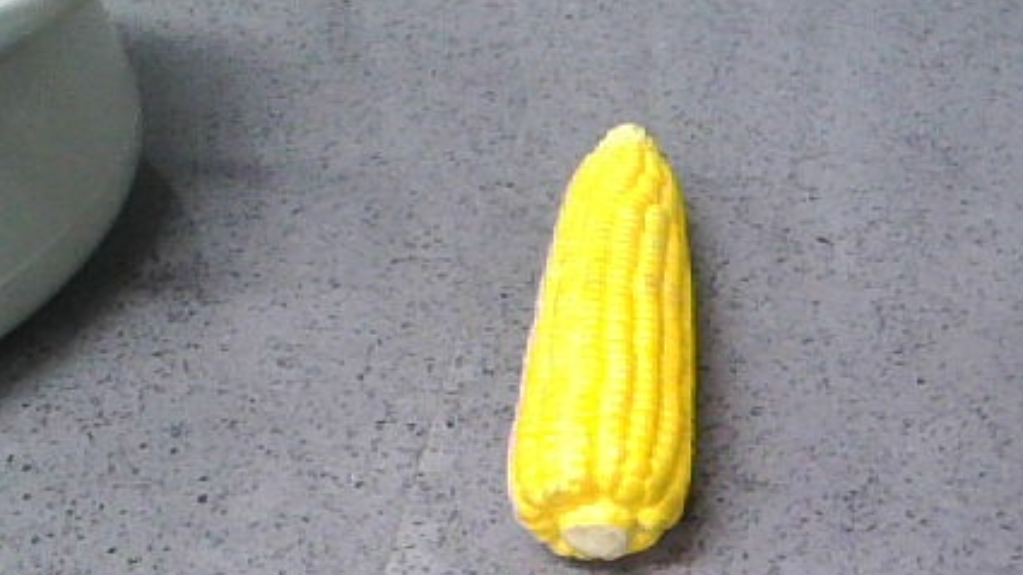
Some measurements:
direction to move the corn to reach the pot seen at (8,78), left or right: left
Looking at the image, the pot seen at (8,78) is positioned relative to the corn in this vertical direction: up.
